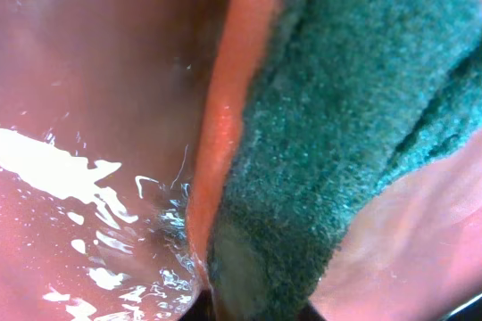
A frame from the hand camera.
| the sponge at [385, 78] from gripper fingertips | 6.8 centimeters |
